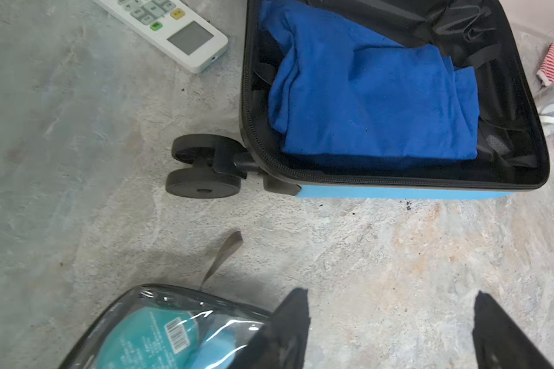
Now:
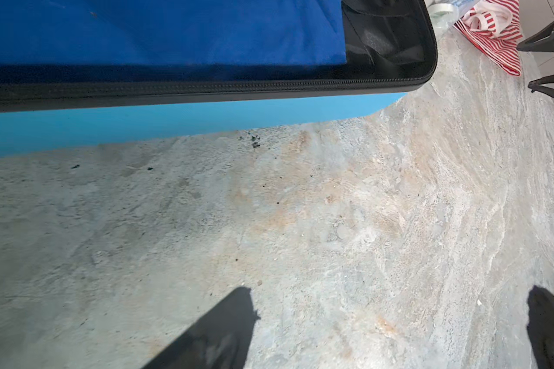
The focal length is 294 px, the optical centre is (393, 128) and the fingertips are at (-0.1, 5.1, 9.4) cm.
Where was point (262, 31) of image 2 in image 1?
[430, 134]
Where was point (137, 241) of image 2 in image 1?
[345, 260]
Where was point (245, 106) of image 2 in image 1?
[426, 191]
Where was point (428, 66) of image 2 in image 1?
[541, 175]
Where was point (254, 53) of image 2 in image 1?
[425, 149]
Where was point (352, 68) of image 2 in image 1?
[477, 162]
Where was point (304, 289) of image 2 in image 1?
[432, 324]
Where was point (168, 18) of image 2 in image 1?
[388, 126]
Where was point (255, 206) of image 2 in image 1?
[406, 253]
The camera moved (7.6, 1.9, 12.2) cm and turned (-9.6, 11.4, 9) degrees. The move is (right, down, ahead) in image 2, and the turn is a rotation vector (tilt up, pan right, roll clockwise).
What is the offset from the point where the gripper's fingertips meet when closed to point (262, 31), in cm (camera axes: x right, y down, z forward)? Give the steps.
In image 1: (430, 134)
Lens distortion: small
With the camera's turn undone = (430, 134) rotated by (9.6, -11.4, -9) degrees = (368, 83)
Disparity in x = 368 - 262 = 106 px
Pixels from centre = 368 - 393 = -25 px
Depth = (focal length * move right - pixels from centre * move ahead) / disparity = (294 * 7.6 - (-25) * 12.2) / 106 = (2234.4 - (-305)) / 106 = 2539.4 / 106 = 24.0 cm
Right of the camera ~ -10.7 cm
Down from the camera ~ -7.4 cm
From the fingertips = (right, down, depth) - fingertips = (-10.7, -7.4, 24.0) - (-0.1, 5.1, 9.4) = (-10.6, -12.5, 14.6) cm
If I closed now, would that point be between the fingertips? no
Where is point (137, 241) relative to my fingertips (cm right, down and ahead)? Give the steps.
In image 1: (345, 260)
Lens distortion: small
With the camera's turn undone = (345, 260) rotated by (9.6, -11.4, -9) degrees = (305, 219)
Disparity in x = 305 - 137 = 168 px
Pixels from centre = 305 - 393 = -88 px
Depth = (focal length * move right - pixels from centre * move ahead) / disparity = (294 * 7.6 - (-88) * 12.2) / 168 = (2234.4 - (-1073.6)) / 168 = 3308 / 168 = 19.7 cm
Right of the camera ~ -17.2 cm
Down from the camera ~ 7.0 cm
From the fingertips = (right, down, depth) - fingertips = (-17.2, 7.0, 19.7) - (-0.1, 5.1, 9.4) = (-17.1, 1.9, 10.3) cm
If I closed now, would that point be between the fingertips? no
